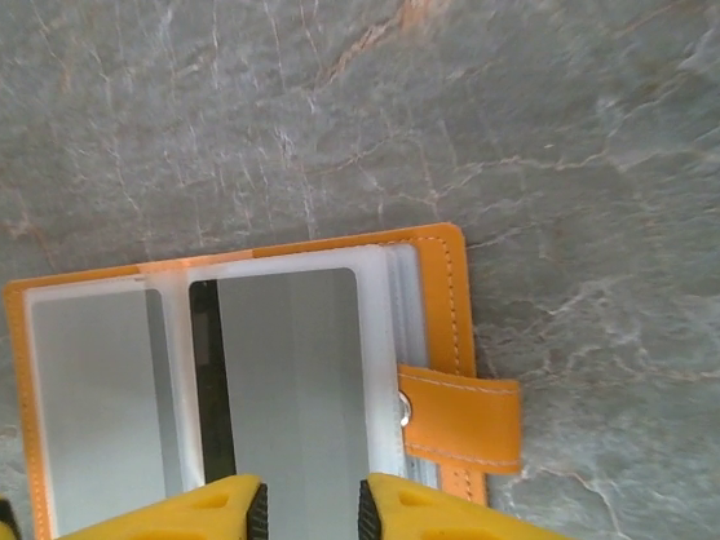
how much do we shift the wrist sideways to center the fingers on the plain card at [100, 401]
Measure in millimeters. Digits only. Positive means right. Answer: -70
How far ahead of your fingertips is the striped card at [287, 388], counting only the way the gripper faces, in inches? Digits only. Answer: 1.8
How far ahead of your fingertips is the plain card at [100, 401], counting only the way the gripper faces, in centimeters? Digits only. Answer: 6.7
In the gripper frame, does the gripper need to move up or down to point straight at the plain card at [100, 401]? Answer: down
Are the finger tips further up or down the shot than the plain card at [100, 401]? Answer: down
